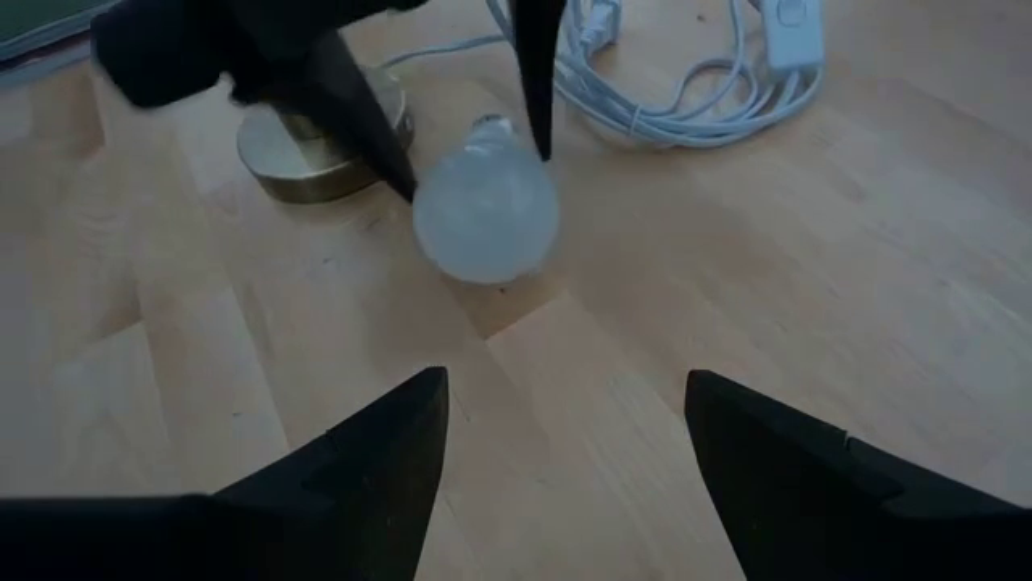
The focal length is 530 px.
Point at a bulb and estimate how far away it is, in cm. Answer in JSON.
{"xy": [486, 213], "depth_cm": 20.8}
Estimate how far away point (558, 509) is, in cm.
17.8
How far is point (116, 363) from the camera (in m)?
0.238
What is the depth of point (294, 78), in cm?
17.5
